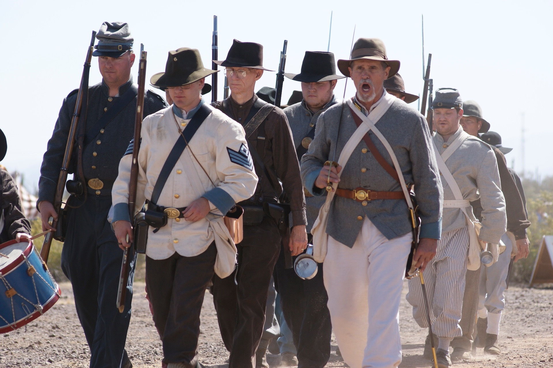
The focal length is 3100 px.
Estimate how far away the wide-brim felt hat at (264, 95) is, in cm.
1980.0
